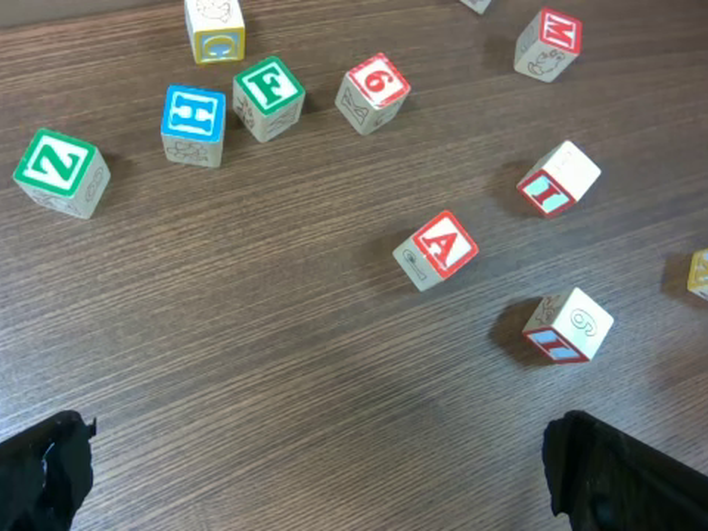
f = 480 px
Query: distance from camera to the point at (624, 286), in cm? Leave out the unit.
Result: 32.1
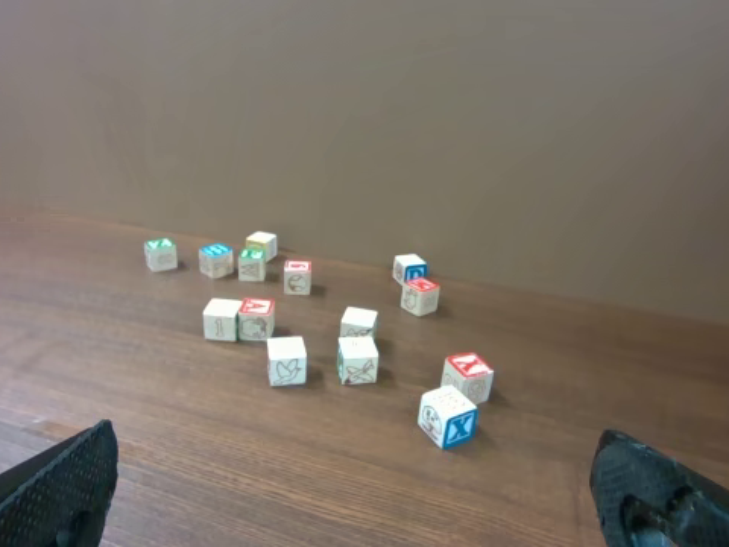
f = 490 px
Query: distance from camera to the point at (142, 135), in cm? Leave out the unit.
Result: 66.7
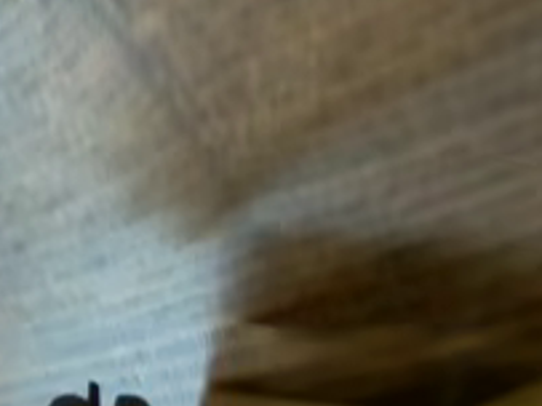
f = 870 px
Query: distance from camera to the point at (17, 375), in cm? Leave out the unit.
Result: 12.3
